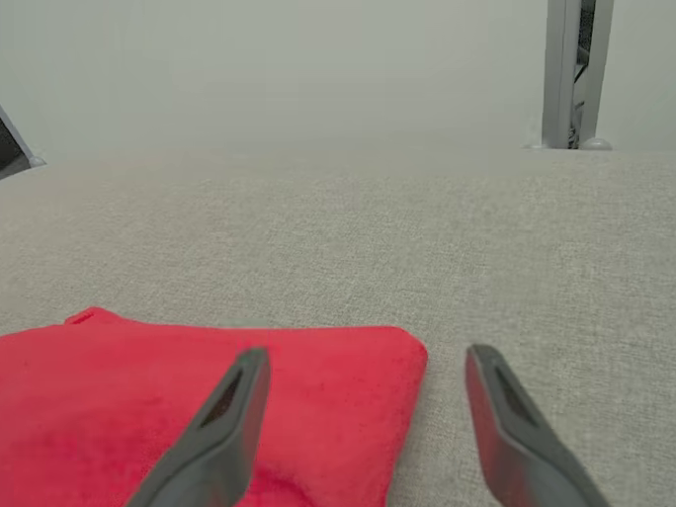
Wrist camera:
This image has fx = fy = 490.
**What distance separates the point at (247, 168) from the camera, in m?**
0.447 meters

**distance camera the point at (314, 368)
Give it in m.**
0.183 meters

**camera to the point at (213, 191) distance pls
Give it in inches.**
16.2 inches

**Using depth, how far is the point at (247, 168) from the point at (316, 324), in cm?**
24.2 centimeters

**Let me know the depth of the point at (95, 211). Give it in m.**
0.434 meters

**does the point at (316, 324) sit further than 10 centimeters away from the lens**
Yes

